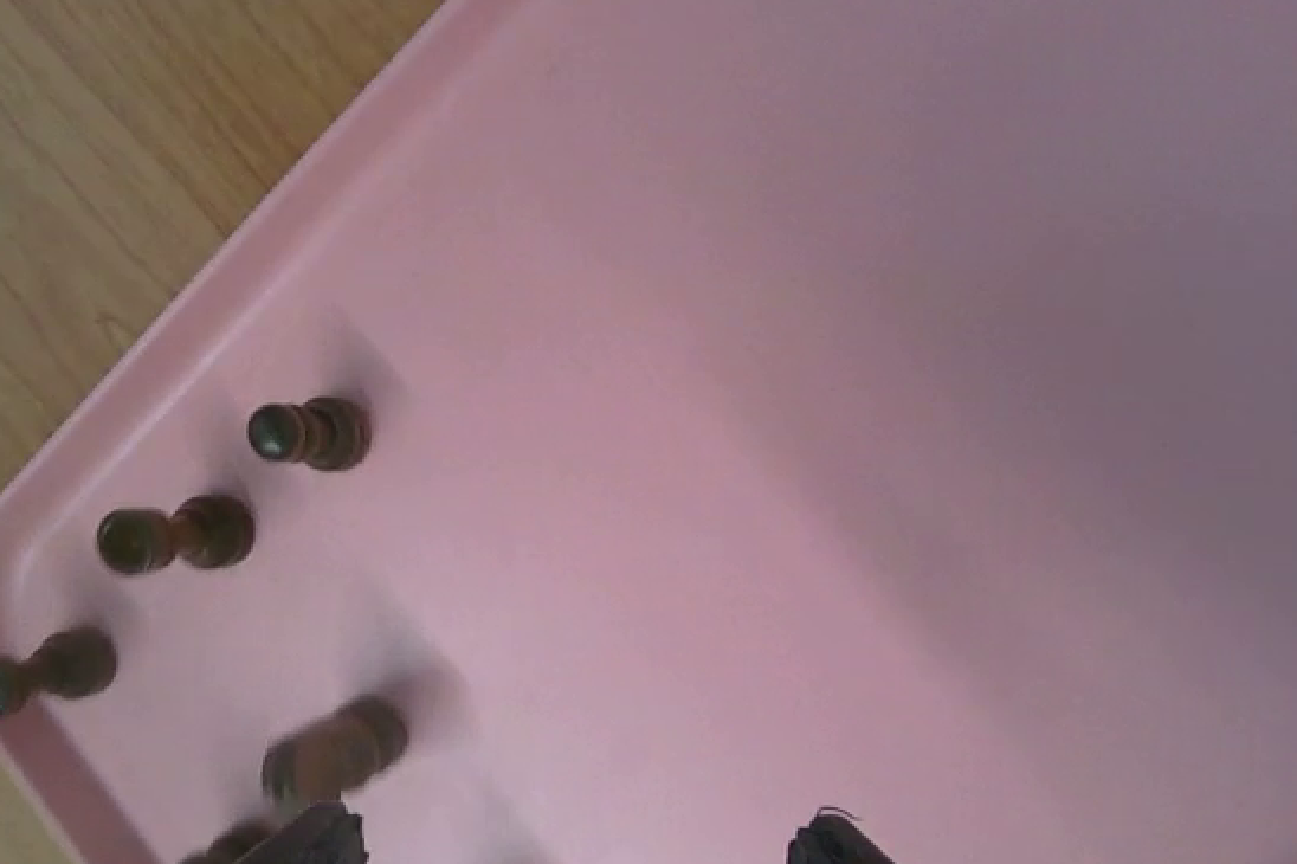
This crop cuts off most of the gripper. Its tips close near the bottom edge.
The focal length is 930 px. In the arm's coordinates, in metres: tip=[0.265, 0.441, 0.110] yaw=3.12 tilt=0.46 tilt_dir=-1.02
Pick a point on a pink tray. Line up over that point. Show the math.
Pink tray: pixel (834, 339)
Where the gripper would land: (706, 679)
Error right in the image: about 0.023 m
Error up in the image: about 0.066 m
Image right, in the arm's axes = (cos(yaw), sin(yaw)) = (cos(3.12), sin(3.12)) = (-1.000, 0.022)
Image up, in the arm's axes = (-sin(yaw), cos(yaw)) = (-0.022, -1.000)
Move = error right * image right + error up * image up = 0.023 * (-1.000, 0.022) + 0.066 * (-0.022, -1.000) = (-0.024, -0.065) m
Target = tip + move = (0.265, 0.441) + (-0.024, -0.065) = (0.241, 0.376) m
Distance to move = sqrt((-0.024)^2 + (-0.065)^2) = 0.069 m
Lined up already (within 0.02 m)? 0.069 >= 0.02, so no
